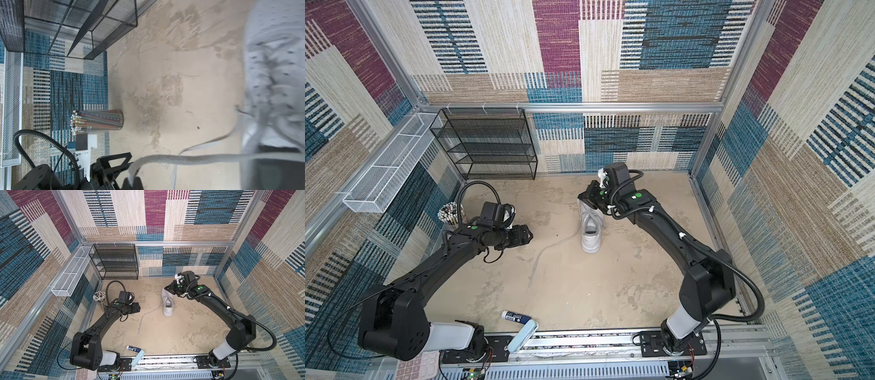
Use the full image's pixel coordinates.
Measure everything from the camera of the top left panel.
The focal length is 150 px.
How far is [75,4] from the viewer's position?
0.49 meters

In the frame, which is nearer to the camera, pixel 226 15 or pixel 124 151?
pixel 226 15

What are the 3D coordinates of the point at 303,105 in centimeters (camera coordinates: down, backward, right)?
(1.0, -16.8, 14.8)

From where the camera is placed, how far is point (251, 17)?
237 millimetres

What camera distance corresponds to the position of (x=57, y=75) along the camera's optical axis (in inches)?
23.97

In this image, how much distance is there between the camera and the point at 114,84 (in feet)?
2.11

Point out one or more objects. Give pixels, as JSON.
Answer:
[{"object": "white lace", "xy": [185, 159]}]

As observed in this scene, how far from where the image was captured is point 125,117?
56.7 cm

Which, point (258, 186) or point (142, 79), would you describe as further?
point (142, 79)

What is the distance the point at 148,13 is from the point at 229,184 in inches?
18.79

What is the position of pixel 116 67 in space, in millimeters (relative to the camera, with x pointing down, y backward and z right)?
(-112, -630, -160)

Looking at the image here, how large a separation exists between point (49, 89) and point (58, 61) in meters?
0.13

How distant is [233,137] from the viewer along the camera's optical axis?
0.29 m

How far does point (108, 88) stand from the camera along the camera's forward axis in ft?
2.25

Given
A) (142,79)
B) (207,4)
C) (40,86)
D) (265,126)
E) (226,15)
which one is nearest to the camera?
(265,126)

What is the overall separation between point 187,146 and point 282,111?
0.730 ft

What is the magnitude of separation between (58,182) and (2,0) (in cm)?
32.8

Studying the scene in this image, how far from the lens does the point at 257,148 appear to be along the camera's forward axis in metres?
0.18
